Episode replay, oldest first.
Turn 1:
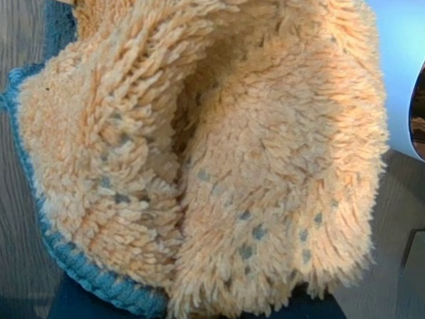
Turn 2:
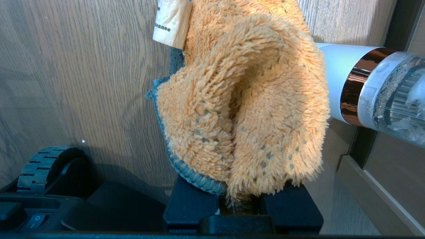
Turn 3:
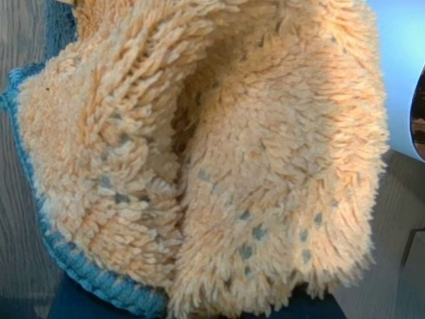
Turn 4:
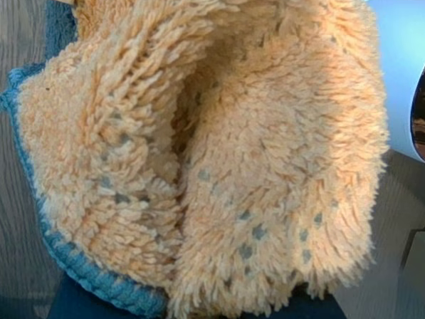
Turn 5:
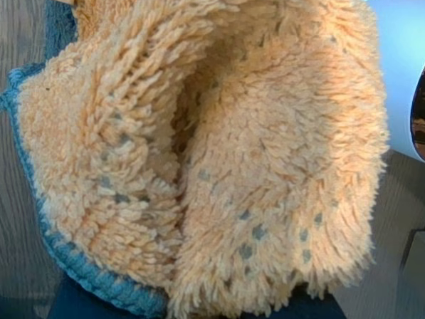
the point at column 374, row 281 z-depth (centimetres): 53
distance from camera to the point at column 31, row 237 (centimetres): 46
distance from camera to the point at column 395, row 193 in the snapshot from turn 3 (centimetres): 48
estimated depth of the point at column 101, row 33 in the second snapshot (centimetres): 37
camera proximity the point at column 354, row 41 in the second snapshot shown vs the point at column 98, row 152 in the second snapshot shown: point at column 354, row 41 in the second snapshot shown
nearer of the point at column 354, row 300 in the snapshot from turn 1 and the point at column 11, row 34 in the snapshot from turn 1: point at column 11, row 34 in the snapshot from turn 1
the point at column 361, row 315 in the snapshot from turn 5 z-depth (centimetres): 55
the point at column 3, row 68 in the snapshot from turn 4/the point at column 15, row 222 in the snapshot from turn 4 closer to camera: point at column 3, row 68 in the snapshot from turn 4
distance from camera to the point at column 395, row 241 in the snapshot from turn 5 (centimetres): 51
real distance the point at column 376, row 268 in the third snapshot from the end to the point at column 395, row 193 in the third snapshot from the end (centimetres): 9
